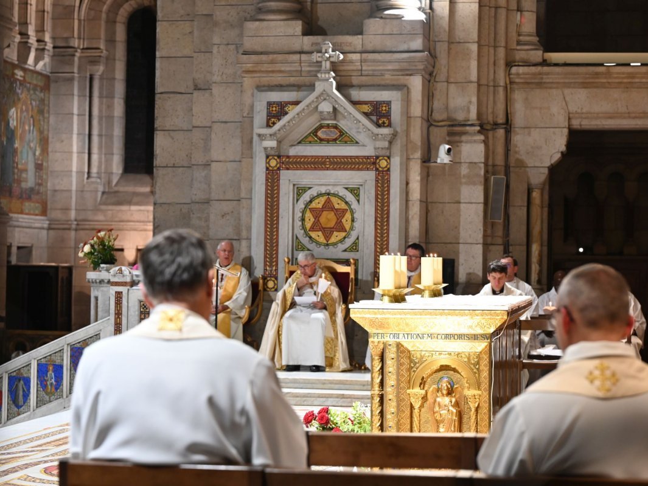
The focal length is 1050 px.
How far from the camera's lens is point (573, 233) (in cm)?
1477

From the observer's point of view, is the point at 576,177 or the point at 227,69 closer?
the point at 227,69

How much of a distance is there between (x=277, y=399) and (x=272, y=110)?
29.9 feet

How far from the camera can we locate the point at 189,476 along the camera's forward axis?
243 cm

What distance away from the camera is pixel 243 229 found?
1167cm

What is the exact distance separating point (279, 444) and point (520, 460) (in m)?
0.58

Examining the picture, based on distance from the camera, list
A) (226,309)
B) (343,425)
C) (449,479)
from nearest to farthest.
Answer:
(449,479) → (343,425) → (226,309)

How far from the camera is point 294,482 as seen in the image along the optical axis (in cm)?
243

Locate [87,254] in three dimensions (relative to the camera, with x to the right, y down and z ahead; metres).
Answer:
(-2.81, 0.14, 12.56)

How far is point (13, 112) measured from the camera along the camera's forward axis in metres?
16.1

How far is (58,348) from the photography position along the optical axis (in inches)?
460

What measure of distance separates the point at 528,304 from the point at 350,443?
13.6 ft

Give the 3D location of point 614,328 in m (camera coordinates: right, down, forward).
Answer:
(0.70, 0.20, 2.52)

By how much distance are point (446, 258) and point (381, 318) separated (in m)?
6.25

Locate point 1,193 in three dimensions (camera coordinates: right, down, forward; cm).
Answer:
(-471, -72, 1546)

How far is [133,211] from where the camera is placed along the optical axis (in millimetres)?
16926

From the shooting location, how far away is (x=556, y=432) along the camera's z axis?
2.40 metres

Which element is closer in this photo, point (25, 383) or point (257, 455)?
point (257, 455)

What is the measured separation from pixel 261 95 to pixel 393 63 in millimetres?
1489

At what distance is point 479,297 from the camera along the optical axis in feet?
21.4

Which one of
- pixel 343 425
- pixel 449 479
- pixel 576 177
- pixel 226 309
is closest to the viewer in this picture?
pixel 449 479

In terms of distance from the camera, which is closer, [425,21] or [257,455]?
[257,455]

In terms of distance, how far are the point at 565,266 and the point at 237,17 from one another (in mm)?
5809
